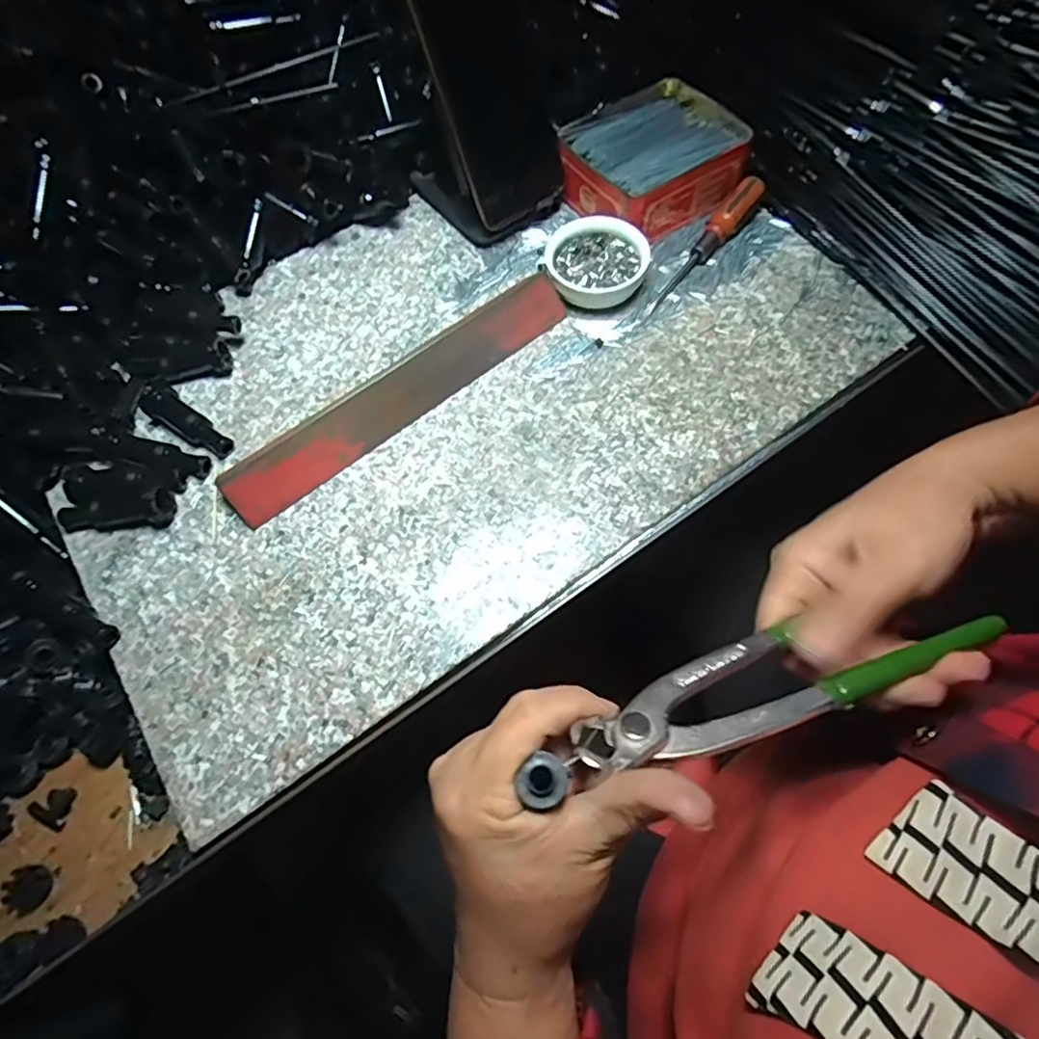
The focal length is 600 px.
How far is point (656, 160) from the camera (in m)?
0.46
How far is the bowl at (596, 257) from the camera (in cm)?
43.7
